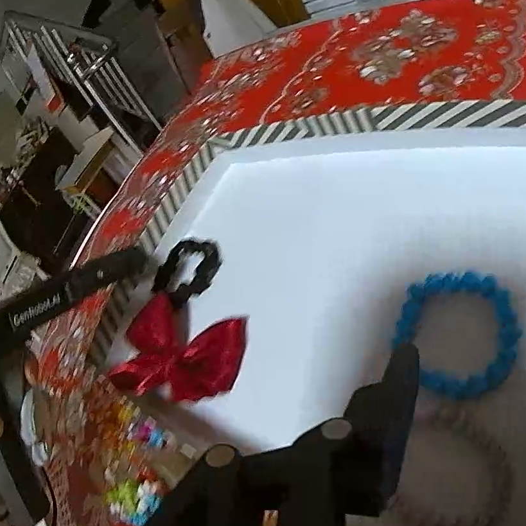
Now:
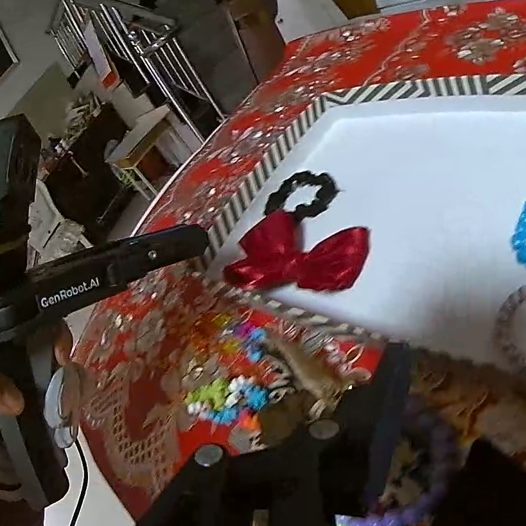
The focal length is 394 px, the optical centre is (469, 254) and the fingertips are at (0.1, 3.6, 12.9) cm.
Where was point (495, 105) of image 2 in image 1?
[388, 142]
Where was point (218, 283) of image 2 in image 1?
[109, 383]
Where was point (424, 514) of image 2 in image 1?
out of view
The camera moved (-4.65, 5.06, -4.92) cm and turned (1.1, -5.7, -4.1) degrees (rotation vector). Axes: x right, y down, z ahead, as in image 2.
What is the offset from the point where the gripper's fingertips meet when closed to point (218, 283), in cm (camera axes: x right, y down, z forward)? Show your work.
In image 1: (109, 383)
Lens distortion: too large to triangulate
Depth ~ 23.7 cm
Right of the camera ~ -17.7 cm
Down from the camera ~ 2.1 cm
From the fingertips = (right, down, depth) - fingertips = (-17.7, 2.1, 23.7) - (0.1, 3.6, 12.9) = (-17.8, -1.5, 10.8) cm
Between the fingers? no
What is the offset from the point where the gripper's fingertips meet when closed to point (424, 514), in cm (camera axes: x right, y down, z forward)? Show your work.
In image 1: out of view, so can't triangulate
Depth ~ 14.6 cm
Right of the camera ~ -2.0 cm
Down from the camera ~ 11.5 cm
From the fingertips = (right, down, depth) - fingertips = (-2.0, 11.5, 14.6) - (0.1, 3.6, 12.9) = (-2.1, 7.9, 1.7) cm
Between the fingers? no
